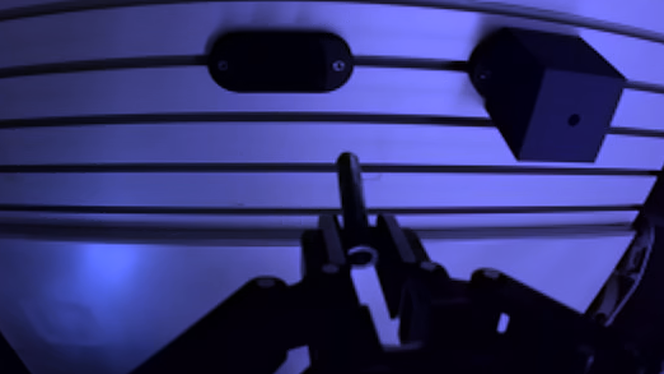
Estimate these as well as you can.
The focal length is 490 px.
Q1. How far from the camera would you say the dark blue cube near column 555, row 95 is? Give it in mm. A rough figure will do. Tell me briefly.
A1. It's 280mm away.

